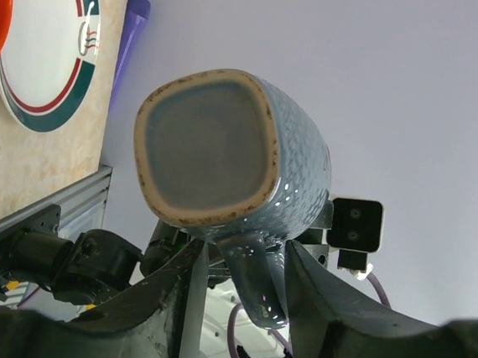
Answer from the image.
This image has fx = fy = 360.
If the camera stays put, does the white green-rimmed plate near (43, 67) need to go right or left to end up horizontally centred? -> Right.
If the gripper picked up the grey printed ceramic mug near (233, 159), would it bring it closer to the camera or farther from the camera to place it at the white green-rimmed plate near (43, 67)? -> Farther.
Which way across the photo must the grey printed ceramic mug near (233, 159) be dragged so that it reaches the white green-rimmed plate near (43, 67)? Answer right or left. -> Left.
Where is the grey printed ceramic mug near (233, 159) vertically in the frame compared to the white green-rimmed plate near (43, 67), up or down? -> Down.
